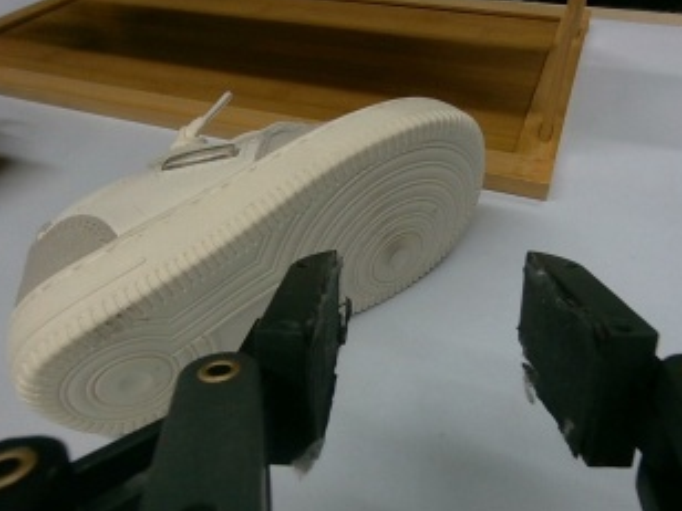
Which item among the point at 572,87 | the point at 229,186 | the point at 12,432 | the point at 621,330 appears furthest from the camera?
the point at 572,87

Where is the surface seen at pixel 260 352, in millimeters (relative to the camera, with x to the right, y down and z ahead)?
(-12, 14, 72)

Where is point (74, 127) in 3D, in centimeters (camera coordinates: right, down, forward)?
(-16.1, -7.8, 30.8)

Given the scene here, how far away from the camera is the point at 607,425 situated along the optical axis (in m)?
0.068

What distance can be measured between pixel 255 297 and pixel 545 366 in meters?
0.084

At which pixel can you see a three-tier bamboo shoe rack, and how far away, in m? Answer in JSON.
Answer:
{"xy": [286, 60], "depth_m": 0.335}

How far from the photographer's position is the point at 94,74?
34.7 centimetres

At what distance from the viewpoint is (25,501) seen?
0.052 meters

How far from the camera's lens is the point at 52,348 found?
0.122m

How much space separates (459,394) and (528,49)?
0.258m

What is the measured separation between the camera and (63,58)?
14.56 inches

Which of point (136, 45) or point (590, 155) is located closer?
point (590, 155)

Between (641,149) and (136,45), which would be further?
(136,45)

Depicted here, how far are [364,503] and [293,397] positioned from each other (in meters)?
0.084

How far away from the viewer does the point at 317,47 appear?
34.6cm

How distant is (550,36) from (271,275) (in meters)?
0.293

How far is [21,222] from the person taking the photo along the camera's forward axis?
0.247 meters

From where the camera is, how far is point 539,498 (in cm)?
13.1
